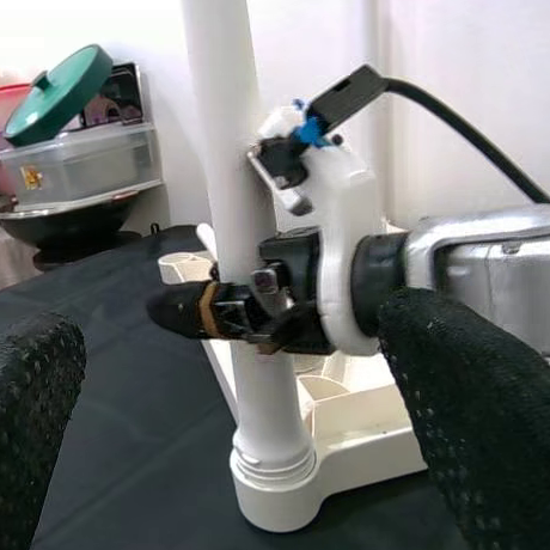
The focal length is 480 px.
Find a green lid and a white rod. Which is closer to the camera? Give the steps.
Green lid: pixel (62, 91), depth ≈ 93.5 cm
White rod: pixel (273, 441), depth ≈ 27.3 cm
Comparison: 27.3 < 93.5
Answer: white rod
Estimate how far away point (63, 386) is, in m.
0.091
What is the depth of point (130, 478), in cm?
33.9
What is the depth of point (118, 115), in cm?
108.5
